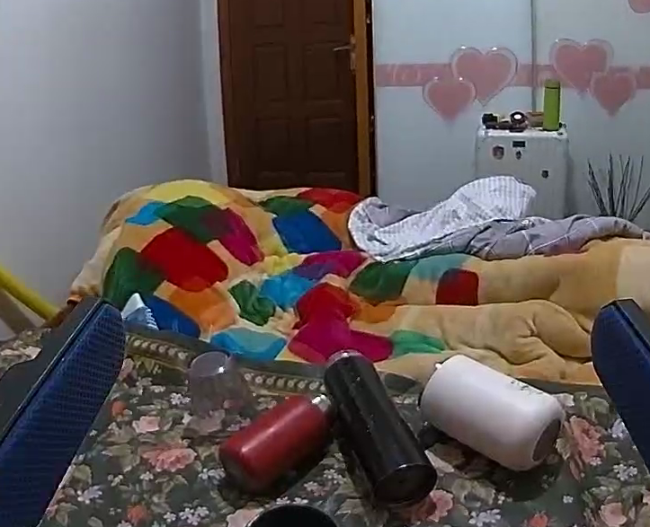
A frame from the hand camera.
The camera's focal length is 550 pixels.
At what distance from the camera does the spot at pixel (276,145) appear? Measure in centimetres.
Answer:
311.2 centimetres
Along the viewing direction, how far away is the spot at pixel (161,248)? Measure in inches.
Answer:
41.9 inches
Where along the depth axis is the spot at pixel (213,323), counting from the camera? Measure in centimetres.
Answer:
95.5 centimetres
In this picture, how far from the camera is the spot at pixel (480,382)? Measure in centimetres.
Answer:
52.9 centimetres
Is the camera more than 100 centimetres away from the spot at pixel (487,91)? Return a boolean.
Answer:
true
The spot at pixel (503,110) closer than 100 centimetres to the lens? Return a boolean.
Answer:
false
